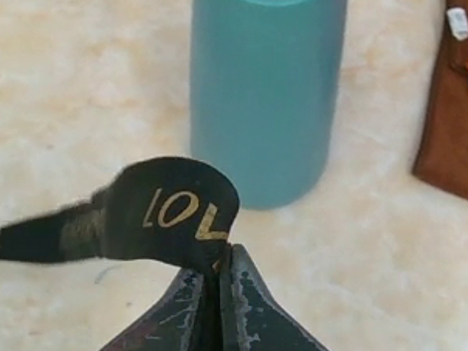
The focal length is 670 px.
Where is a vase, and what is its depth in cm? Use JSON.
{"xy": [271, 27], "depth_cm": 30.7}
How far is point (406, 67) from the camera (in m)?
0.54
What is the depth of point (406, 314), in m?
0.45
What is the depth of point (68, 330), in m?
0.45
